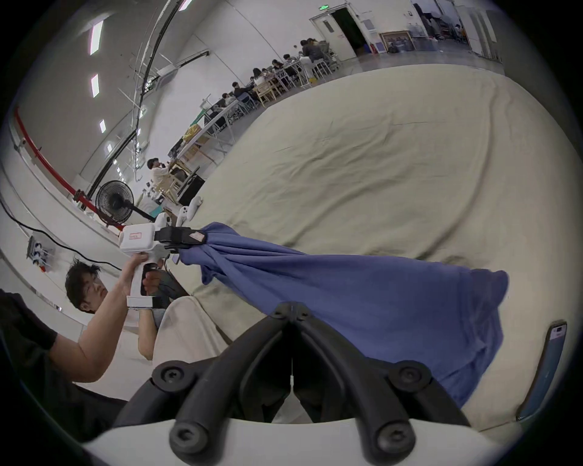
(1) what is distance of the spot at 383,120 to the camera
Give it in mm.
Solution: 376 millimeters
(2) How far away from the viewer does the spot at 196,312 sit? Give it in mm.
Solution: 359 millimeters
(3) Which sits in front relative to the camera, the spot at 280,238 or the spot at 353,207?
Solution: The spot at 353,207
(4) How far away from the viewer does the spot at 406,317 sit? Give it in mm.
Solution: 147 millimeters
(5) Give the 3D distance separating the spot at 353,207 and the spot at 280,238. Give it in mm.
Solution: 161 millimeters
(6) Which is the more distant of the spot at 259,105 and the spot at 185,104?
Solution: The spot at 185,104
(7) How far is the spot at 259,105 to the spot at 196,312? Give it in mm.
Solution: 6638 millimeters
